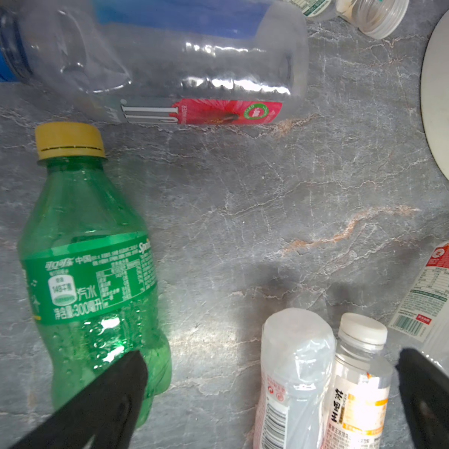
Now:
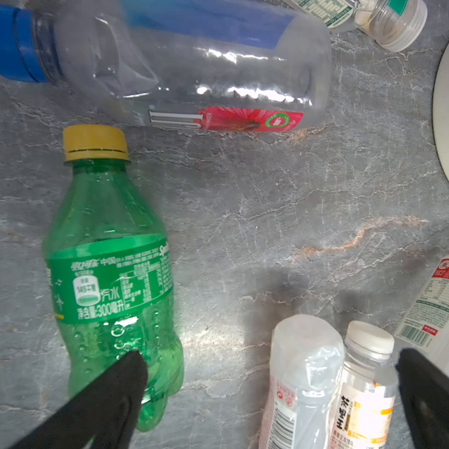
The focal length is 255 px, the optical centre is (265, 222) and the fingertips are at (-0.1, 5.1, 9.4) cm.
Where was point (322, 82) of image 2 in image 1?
[300, 70]
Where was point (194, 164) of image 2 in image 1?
[176, 160]
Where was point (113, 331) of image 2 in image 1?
[92, 330]
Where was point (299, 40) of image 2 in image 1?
[276, 29]
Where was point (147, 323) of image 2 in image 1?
[128, 321]
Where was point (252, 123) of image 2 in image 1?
[231, 115]
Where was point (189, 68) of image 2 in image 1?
[161, 61]
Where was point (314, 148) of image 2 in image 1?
[300, 140]
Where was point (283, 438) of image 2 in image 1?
[275, 433]
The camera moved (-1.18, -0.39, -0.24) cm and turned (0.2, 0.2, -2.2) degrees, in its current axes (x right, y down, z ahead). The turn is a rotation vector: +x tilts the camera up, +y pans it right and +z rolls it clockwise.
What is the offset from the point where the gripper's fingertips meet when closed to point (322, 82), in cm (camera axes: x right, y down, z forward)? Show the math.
Same point in image 1: (300, 70)
Lens distortion: small
Corrected for the turn = (300, 70) rotated by (-0.2, -0.2, 2.2) degrees = (305, 73)
Disparity in x = 305 − 322 = -17 px
Pixels from centre = 305 − 265 = 40 px
Depth = (focal length × move right − pixels from centre × move ahead) ÷ disparity = (255 × (-1.18) − 40 × (-0.24)) ÷ (-17) = (-300.9 − (-9.6)) ÷ (-17) = -291.3 ÷ (-17) = 17.1 cm
Right of the camera ≈ 3.8 cm
Down from the camera ≈ -8.8 cm
Offset = (right, down, depth) − fingertips = (3.8, -8.8, 17.1) − (-0.1, 5.1, 9.4) = (3.9, -13.9, 7.7) cm
If I closed now, would that point be between the fingertips? no
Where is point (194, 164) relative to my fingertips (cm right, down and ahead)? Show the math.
Same point in image 1: (176, 160)
Lens distortion: small
Corrected for the turn = (176, 160) rotated by (-0.2, -0.2, 2.2) degrees = (178, 157)
Disparity in x = 178 − 194 = -16 px
Pixels from centre = 178 − 265 = -87 px
Depth = (focal length × move right − pixels from centre × move ahead) ÷ disparity = (255 × (-1.18) − (-87) × (-0.24)) ÷ (-16) = (-300.9 − 20.88) ÷ (-16) = -321.78 ÷ (-16) = 20.1 cm
Right of the camera ≈ -5.7 cm
Down from the camera ≈ -4.2 cm
Offset = (right, down, depth) − fingertips = (-5.7, -4.2, 20.1) − (-0.1, 5.1, 9.4) = (-5.6, -9.3, 10.7) cm
If I closed now, would that point be between the fingertips? no
